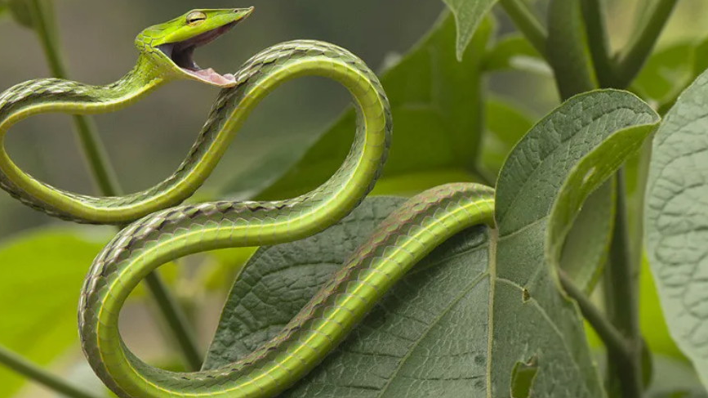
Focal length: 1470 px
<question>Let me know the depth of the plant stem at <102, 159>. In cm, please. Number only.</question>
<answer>48.8</answer>
